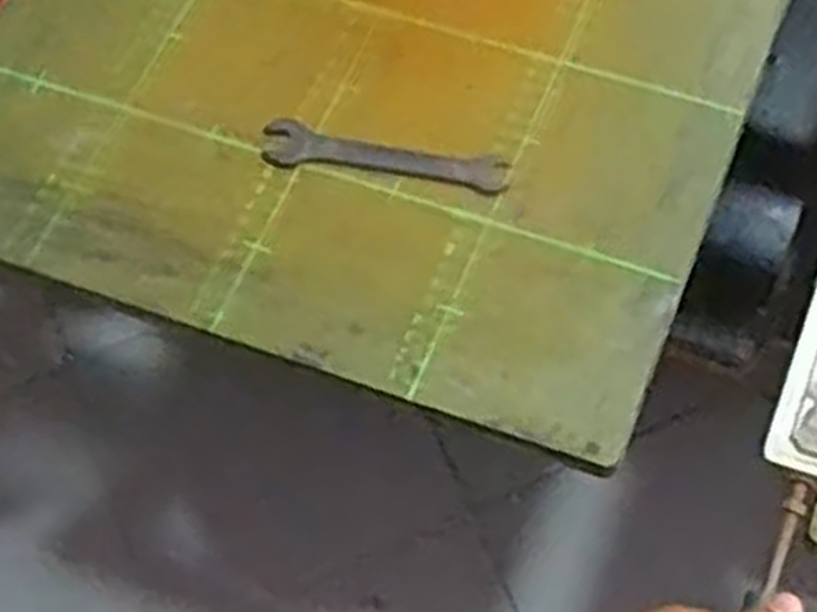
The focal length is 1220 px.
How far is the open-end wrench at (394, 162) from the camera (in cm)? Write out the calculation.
Edge pixels: (261, 142), (509, 173)
True span across the view ≈ 12.4 cm
Apparent span = sqrt((509 - 261)^2 + (173 - 142)^2) = 250 px
Depth = focal length * true span / apparent span = 1220 * 12.4 / 250 = 60.5 cm
